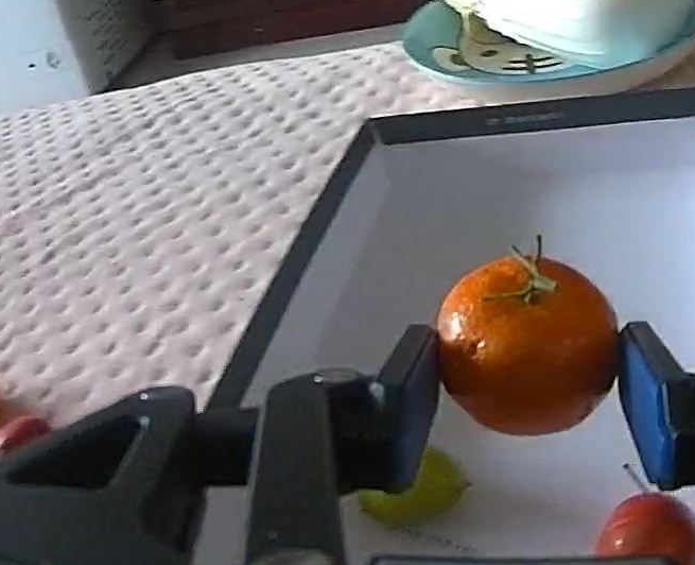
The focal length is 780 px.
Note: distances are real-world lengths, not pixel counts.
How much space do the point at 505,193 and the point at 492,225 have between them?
0.023 meters

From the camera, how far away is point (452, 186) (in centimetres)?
38.6

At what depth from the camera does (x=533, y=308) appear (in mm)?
136

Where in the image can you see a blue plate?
(553,69)

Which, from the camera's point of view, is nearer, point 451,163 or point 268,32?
point 451,163

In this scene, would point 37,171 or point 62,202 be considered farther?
point 37,171

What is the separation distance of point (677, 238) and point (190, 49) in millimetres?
1922

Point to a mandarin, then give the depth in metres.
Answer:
[528,344], 0.133 metres

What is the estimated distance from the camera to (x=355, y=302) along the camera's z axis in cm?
34.9

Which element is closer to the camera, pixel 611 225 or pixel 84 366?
pixel 611 225

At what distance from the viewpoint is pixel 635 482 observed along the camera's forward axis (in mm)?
239

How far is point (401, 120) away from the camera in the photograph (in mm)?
391

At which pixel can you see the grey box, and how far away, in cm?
(300, 289), 33.2 cm

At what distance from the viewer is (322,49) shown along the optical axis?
6.150ft

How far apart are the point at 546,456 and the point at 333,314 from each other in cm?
12.2

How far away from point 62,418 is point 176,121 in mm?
285

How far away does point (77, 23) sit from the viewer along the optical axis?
1.862 meters

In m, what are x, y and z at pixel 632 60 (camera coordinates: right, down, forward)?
(0.163, -0.128, 0.421)

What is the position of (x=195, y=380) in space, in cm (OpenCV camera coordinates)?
(-6.8, 4.4, 34.6)

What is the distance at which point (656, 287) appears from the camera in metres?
0.303
